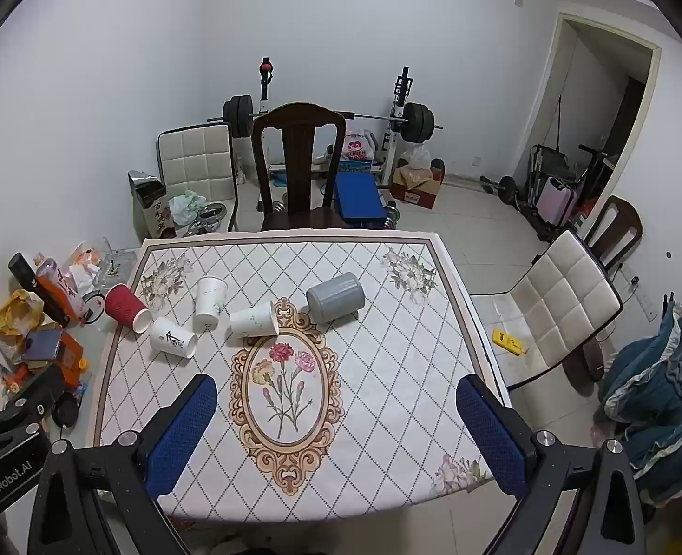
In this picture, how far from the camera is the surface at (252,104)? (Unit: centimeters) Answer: Approximately 172.4 cm.
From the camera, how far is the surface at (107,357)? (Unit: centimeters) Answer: The surface at (107,357) sits about 48.2 cm away.
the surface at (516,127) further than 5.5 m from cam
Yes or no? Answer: No.
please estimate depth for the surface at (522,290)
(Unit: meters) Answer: Maybe 1.068 m.
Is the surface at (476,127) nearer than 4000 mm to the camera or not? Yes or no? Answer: Yes.
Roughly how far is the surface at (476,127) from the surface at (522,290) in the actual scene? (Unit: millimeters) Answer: Around 2022 mm.
